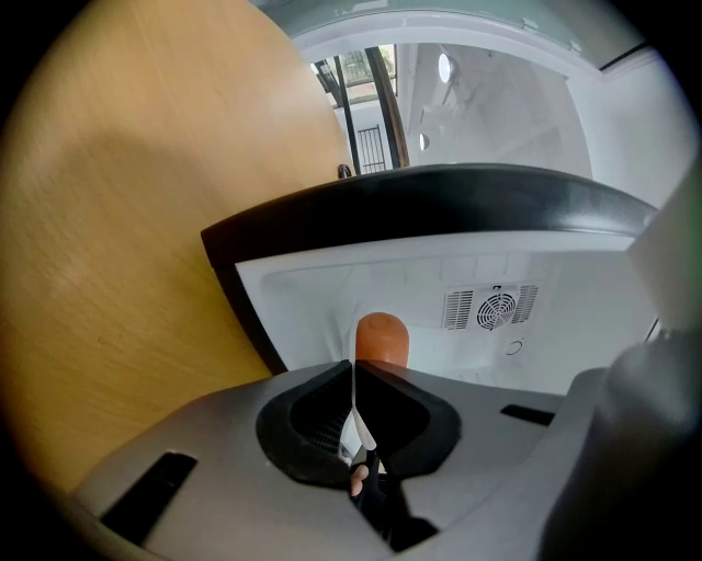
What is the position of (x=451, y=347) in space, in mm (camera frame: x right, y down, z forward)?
(215, 150, 312)

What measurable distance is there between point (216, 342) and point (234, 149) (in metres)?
0.157

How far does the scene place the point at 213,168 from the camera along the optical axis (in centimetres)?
8.8

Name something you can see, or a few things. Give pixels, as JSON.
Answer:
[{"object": "sausage", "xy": [382, 336]}]

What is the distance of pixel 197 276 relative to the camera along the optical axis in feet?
0.274

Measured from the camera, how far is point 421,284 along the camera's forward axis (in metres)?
0.268

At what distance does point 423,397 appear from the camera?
0.060 metres

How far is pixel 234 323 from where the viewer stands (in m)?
0.107

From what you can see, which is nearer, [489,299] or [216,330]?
[216,330]

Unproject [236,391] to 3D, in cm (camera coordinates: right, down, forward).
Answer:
(-5.5, 5.4, 6.0)

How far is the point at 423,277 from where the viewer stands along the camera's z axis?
0.860 ft

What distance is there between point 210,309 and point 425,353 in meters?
0.384

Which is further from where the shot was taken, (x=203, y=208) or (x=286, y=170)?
(x=286, y=170)

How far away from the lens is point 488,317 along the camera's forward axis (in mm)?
261

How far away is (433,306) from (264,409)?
295mm

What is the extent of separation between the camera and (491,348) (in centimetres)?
29.0

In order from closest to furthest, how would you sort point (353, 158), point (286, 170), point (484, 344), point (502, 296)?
1. point (286, 170)
2. point (502, 296)
3. point (484, 344)
4. point (353, 158)

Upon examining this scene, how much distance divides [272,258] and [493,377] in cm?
48.5
